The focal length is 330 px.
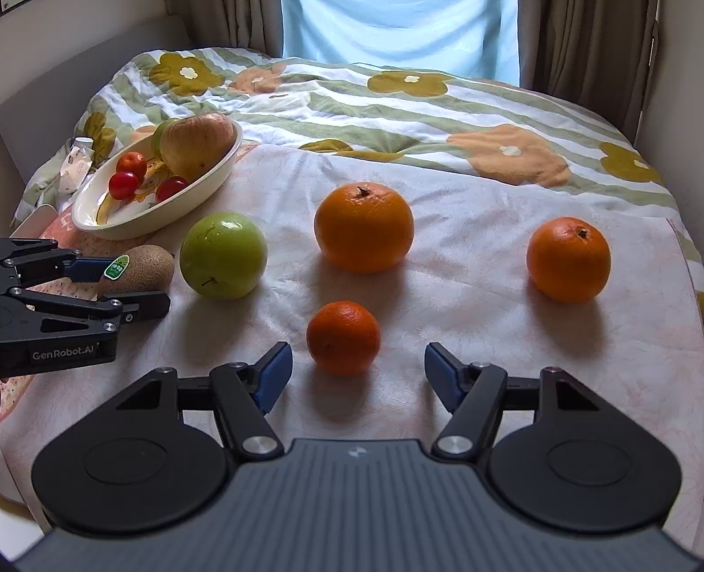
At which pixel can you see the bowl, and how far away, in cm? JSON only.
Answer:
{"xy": [164, 215], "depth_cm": 22.8}

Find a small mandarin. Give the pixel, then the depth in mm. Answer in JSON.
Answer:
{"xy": [343, 337], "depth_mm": 150}

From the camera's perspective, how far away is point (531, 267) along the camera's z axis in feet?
0.609

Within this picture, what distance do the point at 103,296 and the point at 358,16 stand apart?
1.559 meters

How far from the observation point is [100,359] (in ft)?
0.406

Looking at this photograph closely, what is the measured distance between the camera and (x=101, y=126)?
774 mm

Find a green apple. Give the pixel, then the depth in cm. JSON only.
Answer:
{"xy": [222, 254], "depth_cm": 17.2}

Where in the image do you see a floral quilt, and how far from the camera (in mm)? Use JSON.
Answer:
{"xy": [396, 107], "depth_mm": 782}

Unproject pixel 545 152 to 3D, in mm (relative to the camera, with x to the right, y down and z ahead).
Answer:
(439, -299, 615)

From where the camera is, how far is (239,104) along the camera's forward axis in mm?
928

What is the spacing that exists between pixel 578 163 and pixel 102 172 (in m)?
0.893

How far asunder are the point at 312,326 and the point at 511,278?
0.425ft

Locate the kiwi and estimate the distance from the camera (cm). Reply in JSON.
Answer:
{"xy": [143, 268], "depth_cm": 18.4}

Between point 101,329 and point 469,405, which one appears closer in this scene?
point 469,405

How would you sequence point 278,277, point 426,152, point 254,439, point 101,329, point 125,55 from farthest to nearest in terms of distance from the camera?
point 125,55 → point 426,152 → point 278,277 → point 101,329 → point 254,439

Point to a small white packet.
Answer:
(78, 158)

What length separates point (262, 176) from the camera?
286mm

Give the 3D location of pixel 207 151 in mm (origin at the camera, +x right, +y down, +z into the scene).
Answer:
(-128, -117, 255)

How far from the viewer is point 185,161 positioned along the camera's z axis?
0.252 metres

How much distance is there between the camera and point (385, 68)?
997 millimetres

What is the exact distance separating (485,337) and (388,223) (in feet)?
0.275

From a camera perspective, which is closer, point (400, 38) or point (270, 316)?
point (270, 316)

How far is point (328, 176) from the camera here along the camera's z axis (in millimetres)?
277
